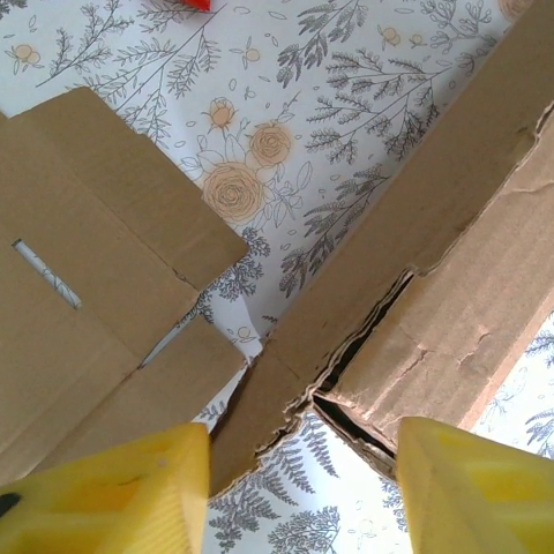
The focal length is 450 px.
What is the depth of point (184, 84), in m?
0.300
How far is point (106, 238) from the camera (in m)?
0.266
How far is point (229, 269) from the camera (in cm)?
29.0
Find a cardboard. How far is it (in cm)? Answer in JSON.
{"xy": [31, 375], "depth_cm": 27.0}
